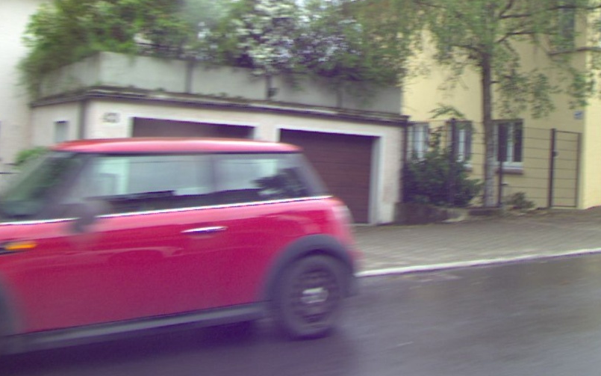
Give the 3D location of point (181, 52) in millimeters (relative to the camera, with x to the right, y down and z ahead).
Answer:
(-2241, -2460, 13714)

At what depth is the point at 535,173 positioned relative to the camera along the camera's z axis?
1737cm

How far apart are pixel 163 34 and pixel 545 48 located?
9.09 m

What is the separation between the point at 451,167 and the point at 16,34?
10740mm

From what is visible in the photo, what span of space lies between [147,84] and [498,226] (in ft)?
21.5

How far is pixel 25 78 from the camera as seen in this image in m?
17.7

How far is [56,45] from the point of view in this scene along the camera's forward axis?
1621cm

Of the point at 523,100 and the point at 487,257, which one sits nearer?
the point at 487,257

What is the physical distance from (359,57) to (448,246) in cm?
584

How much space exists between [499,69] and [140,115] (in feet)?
25.7

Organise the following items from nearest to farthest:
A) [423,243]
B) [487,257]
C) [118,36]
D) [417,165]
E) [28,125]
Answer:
[487,257], [423,243], [118,36], [417,165], [28,125]

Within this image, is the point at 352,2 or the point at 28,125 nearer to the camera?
the point at 352,2

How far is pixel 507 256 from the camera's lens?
8860 millimetres

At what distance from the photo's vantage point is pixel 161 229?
476 centimetres

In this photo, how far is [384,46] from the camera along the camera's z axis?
14743 mm

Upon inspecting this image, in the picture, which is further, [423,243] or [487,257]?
[423,243]

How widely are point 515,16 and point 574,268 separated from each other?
18.1 ft

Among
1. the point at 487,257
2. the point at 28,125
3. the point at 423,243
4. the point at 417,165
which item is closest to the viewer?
the point at 487,257

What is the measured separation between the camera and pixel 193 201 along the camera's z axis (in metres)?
5.02

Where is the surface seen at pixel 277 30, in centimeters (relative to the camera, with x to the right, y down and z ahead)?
(-45, -291, 1389)

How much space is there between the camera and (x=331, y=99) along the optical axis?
15093 mm

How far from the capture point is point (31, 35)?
17692mm

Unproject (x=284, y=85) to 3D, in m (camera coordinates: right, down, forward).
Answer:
(-0.32, -1.96, 14.52)
